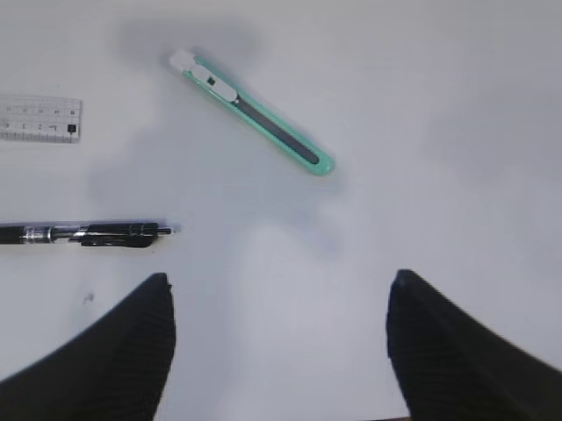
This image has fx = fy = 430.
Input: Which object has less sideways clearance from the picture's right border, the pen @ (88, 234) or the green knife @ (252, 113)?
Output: the green knife
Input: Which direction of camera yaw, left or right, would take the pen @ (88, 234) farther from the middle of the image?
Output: right
